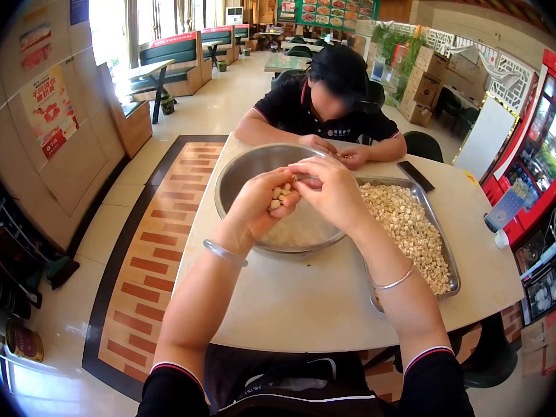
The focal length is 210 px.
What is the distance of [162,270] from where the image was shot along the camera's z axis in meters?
1.109

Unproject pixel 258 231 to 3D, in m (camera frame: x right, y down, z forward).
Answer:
(-0.027, 0.032, 0.295)

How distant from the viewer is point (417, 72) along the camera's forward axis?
2044 mm

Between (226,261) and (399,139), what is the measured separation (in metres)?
0.716

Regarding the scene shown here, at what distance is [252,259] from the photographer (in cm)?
43.7

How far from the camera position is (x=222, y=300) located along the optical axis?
0.277m

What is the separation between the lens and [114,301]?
92.1cm

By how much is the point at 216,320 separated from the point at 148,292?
3.392 ft

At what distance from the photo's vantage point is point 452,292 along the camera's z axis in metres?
0.353

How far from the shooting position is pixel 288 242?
1.413ft

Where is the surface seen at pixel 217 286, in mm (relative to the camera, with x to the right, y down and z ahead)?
(-82, 106, 268)

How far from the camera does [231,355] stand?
0.527m

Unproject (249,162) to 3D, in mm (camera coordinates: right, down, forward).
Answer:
(-56, -91, 409)

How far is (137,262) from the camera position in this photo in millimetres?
1111
